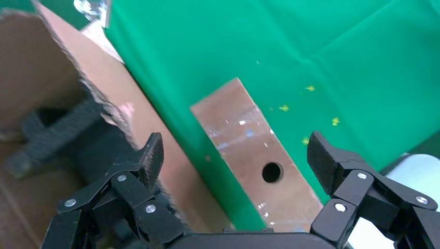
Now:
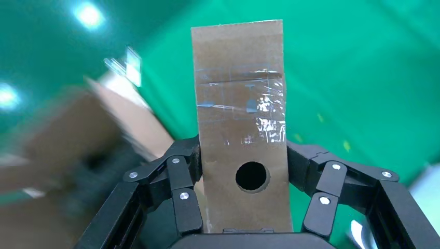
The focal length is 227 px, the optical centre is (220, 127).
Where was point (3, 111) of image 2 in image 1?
out of view
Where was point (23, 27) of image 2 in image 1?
out of view
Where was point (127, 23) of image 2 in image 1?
out of view
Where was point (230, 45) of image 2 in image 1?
out of view
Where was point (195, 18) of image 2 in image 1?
out of view
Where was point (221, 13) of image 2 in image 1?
out of view
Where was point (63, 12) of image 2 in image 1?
out of view
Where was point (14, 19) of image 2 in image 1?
out of view
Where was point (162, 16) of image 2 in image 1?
out of view
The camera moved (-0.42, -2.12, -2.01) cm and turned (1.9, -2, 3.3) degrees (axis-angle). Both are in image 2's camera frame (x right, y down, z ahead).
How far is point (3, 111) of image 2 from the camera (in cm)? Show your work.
In image 1: out of view, so can't triangulate
Estimated depth ~ 45.0 cm
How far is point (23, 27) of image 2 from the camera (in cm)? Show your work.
In image 1: out of view, so can't triangulate
Estimated depth ~ 45.4 cm
